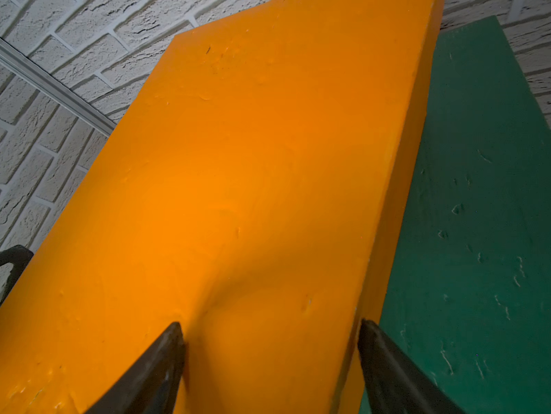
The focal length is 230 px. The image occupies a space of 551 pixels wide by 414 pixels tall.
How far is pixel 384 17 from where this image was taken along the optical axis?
0.121 metres

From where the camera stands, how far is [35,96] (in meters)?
0.567

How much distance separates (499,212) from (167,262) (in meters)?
0.217

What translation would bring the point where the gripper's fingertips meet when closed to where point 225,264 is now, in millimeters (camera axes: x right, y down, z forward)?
(-23, -27, 5)

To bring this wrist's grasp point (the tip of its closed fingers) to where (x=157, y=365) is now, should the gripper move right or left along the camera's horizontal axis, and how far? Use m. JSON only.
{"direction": "left", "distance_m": 0.037}

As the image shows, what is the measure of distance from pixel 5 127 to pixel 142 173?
65.8 cm

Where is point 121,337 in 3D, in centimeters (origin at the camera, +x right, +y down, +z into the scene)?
(-7.2, 5.7, 10.8)

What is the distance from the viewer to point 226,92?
15.4 centimetres

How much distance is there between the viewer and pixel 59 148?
23.90 inches

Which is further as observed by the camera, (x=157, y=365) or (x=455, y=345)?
(x=455, y=345)

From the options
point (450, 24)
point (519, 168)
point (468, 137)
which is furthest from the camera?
point (450, 24)

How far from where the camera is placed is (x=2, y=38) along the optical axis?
1.640 feet

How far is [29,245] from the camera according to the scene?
566 mm

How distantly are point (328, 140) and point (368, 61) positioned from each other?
4.6cm

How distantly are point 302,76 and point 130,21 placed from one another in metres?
0.444

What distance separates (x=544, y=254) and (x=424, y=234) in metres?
0.063

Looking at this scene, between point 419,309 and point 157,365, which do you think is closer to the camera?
point 157,365

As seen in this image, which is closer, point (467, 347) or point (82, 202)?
point (467, 347)

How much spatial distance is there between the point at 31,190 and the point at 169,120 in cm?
65.4

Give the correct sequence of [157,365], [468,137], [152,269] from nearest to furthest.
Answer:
[157,365] < [152,269] < [468,137]

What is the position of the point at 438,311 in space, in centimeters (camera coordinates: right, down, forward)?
(10.9, 6.5, 15.5)

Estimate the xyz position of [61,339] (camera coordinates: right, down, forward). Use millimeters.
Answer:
(-115, 66, 125)

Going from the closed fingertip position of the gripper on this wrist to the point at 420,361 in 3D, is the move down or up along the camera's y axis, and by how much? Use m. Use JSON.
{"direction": "down", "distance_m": 0.042}

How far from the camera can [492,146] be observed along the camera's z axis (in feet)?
0.600

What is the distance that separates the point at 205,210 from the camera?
11.7 cm

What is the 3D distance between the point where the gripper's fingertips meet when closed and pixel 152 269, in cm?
6.9

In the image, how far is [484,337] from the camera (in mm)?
140
